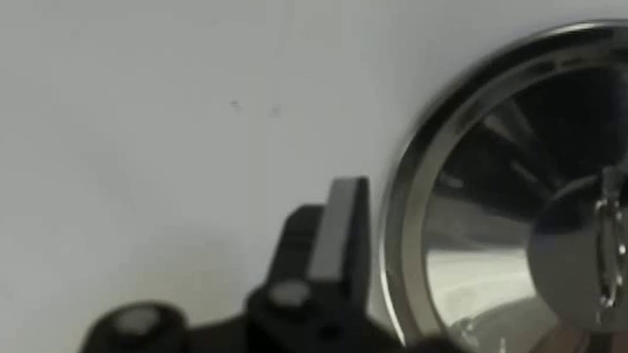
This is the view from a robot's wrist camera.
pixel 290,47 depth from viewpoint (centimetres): 19
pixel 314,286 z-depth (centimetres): 12
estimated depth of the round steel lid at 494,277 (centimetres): 19
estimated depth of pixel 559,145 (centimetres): 18
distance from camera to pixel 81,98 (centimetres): 20
